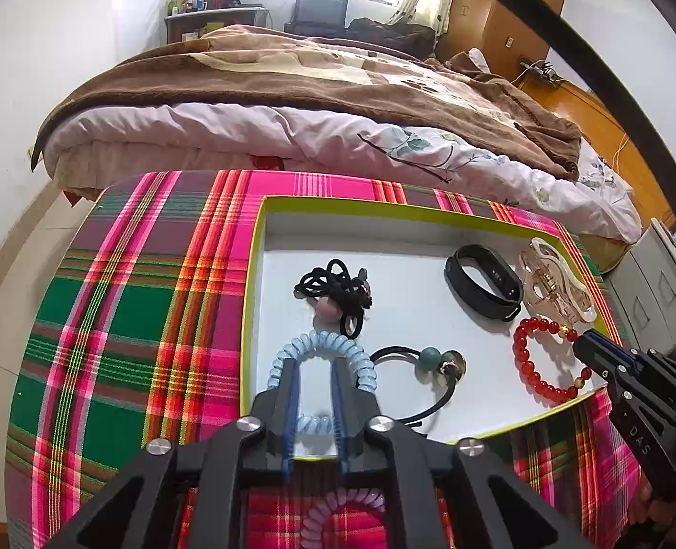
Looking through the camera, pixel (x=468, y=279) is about 19 centimetres away.
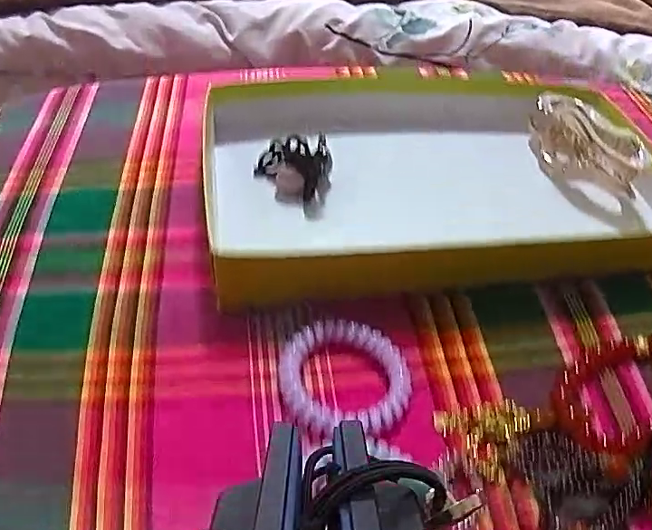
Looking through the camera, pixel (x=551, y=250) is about 25 centimetres away.
